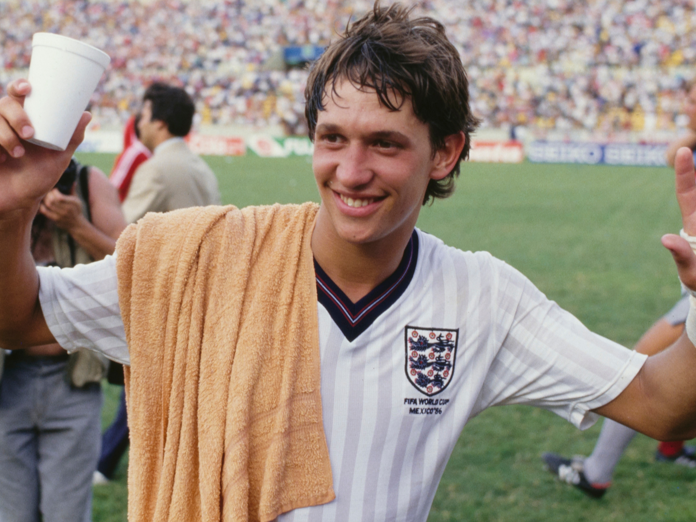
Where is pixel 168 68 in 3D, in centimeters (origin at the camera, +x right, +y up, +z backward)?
(-974, 1042, -4296)

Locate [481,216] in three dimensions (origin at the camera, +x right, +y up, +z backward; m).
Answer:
(2.46, 0.82, -14.72)

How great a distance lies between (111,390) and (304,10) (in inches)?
1692

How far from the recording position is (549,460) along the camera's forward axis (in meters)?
5.06

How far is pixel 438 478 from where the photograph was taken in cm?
203

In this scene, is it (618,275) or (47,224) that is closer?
(47,224)

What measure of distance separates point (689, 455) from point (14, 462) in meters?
4.22

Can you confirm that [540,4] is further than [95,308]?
Yes

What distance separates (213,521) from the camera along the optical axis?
1703mm

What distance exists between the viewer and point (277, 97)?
130 ft

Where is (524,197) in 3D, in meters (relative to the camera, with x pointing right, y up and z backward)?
(4.00, 1.43, -18.12)

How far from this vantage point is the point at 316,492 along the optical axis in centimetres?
180

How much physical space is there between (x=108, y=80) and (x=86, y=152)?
412 inches

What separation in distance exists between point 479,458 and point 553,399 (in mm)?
3364

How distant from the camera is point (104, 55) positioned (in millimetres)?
1668

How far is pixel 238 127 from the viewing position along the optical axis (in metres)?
34.7

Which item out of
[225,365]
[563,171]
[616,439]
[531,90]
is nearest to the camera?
[225,365]

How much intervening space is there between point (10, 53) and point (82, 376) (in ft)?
152

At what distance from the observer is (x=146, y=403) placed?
5.92 feet

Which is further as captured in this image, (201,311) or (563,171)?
(563,171)

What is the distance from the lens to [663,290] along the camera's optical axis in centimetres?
943

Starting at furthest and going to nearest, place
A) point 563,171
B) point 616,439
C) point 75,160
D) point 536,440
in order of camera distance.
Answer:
point 563,171, point 536,440, point 616,439, point 75,160

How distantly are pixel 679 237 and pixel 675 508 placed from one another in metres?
3.54
